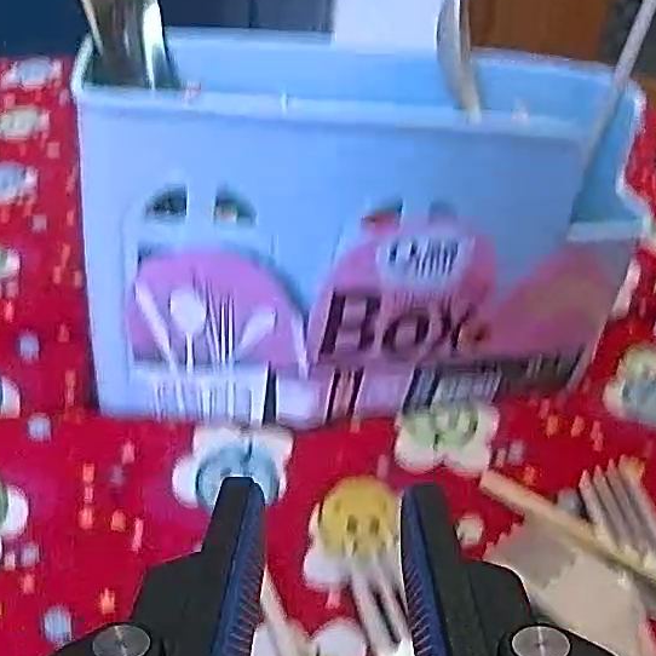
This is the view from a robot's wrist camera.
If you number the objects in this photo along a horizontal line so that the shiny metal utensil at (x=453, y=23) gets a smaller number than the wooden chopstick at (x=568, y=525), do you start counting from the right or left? Left.
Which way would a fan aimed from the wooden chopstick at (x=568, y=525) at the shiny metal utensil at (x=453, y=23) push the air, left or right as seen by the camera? Left.
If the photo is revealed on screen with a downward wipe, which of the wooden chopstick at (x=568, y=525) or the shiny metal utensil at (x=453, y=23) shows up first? The shiny metal utensil.
